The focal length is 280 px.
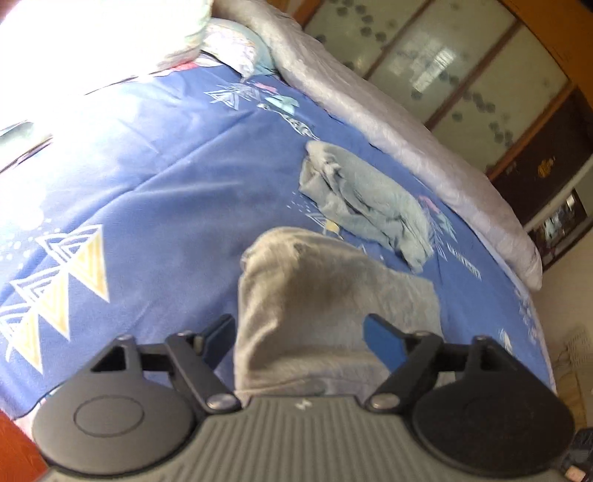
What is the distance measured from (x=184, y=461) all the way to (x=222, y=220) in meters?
0.28

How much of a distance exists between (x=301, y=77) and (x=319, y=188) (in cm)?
61.7

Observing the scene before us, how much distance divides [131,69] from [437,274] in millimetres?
736

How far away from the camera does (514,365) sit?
64 mm

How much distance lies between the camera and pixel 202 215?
0.947 ft

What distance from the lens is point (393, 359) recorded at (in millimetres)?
100

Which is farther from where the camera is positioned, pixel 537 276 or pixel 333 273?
pixel 537 276

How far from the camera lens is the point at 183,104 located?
0.41m

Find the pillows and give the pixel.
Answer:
[111, 33]

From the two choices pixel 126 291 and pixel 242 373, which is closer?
pixel 242 373

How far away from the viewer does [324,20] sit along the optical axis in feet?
5.20

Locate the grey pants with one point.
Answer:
(326, 296)

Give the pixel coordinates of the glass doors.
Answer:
[437,70]

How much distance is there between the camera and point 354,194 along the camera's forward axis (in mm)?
425

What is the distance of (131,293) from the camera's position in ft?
0.63

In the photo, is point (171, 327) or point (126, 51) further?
point (126, 51)

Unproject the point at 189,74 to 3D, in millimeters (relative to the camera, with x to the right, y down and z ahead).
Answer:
(-259, -414, 492)

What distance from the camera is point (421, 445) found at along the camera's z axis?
42 mm

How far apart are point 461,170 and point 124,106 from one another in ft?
4.34

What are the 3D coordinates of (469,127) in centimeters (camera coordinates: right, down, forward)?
(135.4, -103.8, 176.2)
